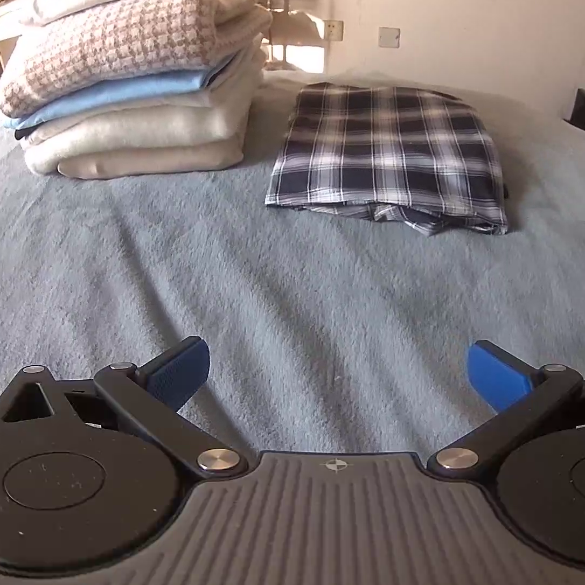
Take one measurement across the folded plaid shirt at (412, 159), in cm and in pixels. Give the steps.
True span ≈ 24.7 cm
Opposite edges: (286, 136), (503, 176)
Apparent span = √((503 - 286)² + (176 - 136)²) = 221 px
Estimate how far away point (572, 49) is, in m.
1.279
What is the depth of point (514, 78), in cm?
143.5
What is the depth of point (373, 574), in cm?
3.9
